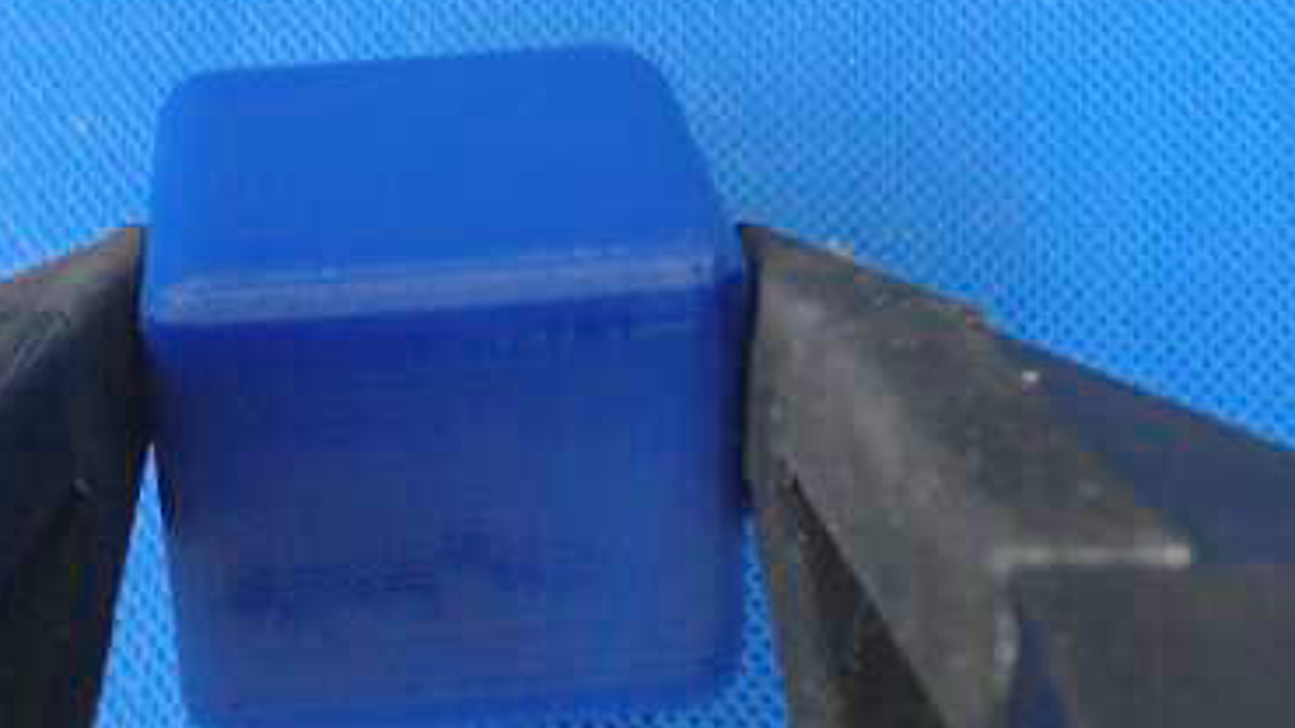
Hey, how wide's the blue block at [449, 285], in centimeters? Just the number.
3.5
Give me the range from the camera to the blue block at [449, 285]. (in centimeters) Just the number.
13.8
